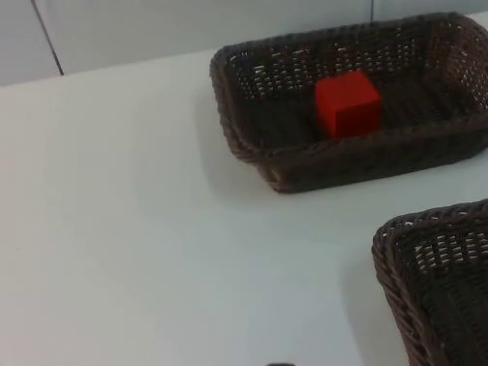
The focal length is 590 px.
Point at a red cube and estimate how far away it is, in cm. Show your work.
Pixel: (347, 98)
Edges: (316, 110), (380, 99)
Size in the image = sqrt((380 - 316)^2 + (110 - 99)^2) = 65 px
Real size: about 6.5 cm
Distance = focal length * real size / size in the image = 590 * 6.5 / 65 = 59.0 cm
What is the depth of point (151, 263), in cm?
52.4
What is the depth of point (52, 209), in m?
0.572
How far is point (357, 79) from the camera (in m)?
0.580
